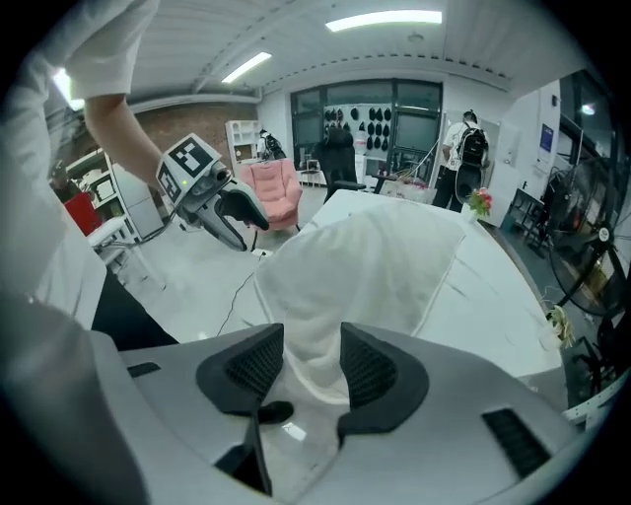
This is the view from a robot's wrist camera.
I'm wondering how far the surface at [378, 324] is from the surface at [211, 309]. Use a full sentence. The Euclidean distance from the surface at [211, 309] to the surface at [378, 324] measures 129.8 cm.
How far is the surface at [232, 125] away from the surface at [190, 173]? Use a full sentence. The direct distance between the surface at [232, 125] and the surface at [190, 173] works out to 437.6 cm.
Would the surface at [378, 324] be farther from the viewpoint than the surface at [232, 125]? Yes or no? no
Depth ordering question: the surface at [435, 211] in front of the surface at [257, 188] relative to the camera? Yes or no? yes
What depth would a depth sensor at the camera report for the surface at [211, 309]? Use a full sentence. Seen from the camera, the surface at [211, 309] lies at a depth of 101.8 cm.
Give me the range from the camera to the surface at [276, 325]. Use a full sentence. The surface at [276, 325] lies at roughly 10.3 cm from the camera.
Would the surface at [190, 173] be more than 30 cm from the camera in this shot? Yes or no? no
